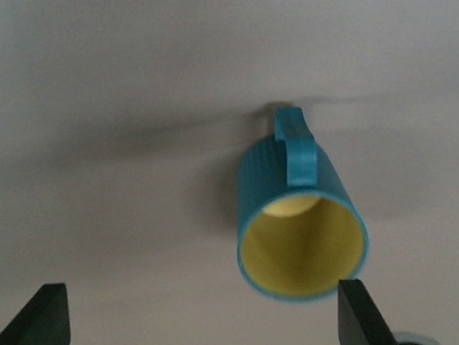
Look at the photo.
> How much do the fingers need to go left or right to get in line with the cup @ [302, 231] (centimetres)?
To line the gripper up with the cup @ [302, 231], it needs to move 6.3cm to the right.
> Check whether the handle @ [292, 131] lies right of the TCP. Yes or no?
Yes.
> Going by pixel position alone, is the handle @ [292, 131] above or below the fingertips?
The handle @ [292, 131] appears above the fingertips in the photo.
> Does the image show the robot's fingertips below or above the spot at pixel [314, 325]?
The robot's fingertips appear above the spot at pixel [314, 325] in the image.
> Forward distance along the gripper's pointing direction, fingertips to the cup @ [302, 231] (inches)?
Along the tool axis, the cup @ [302, 231] sits beyond the tool tip by 7.2in.
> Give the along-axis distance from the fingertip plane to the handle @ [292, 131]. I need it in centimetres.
Projected onto the approach axis, the distance from the fingertips to the handle @ [292, 131] comes to 13.2cm.
